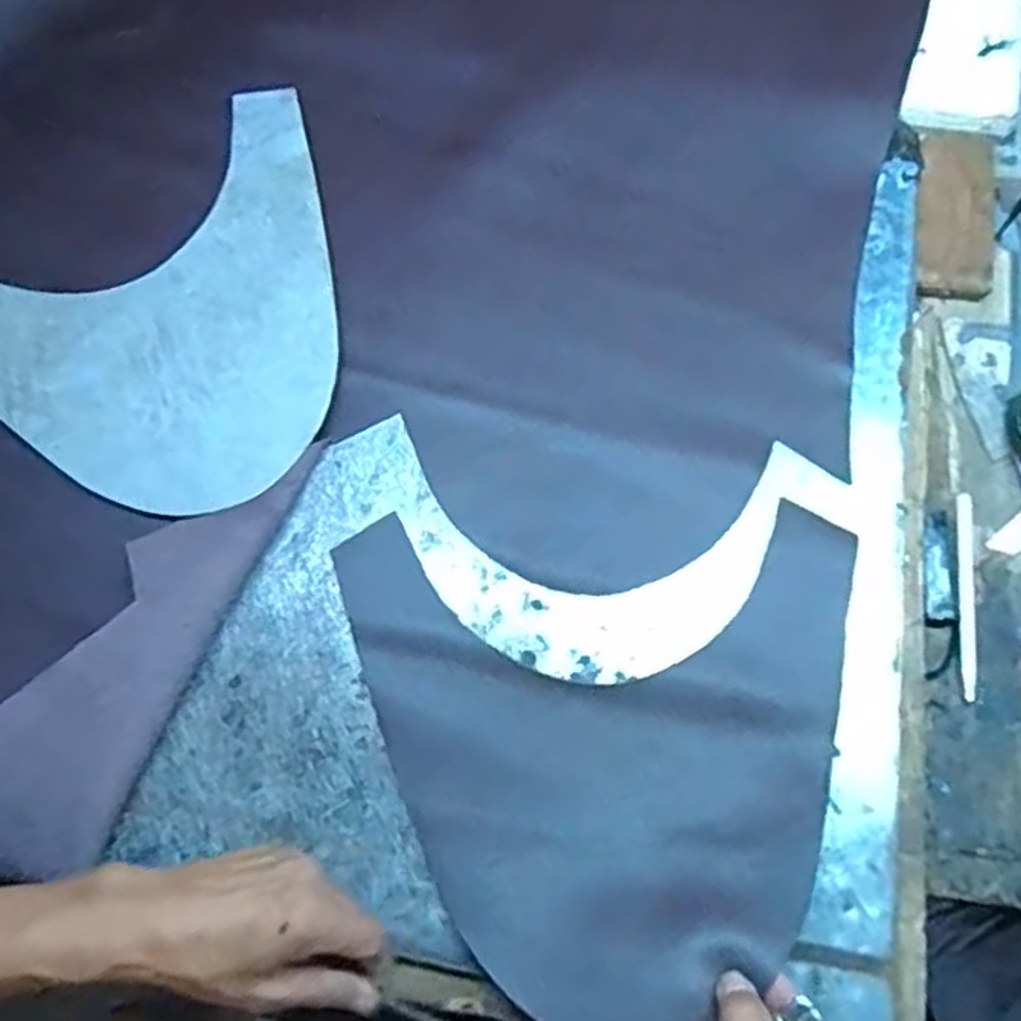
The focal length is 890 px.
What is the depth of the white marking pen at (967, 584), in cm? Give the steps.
Opposite edges: (963, 493), (969, 704)
True size across the line of sight ≈ 14.5 cm
Size in pixels = sqrt((969 - 963)^2 + (704 - 493)^2) = 211 px
Distance = focal length * true size / size in pixels = 890 * 14.5 / 211 = 61.2 cm
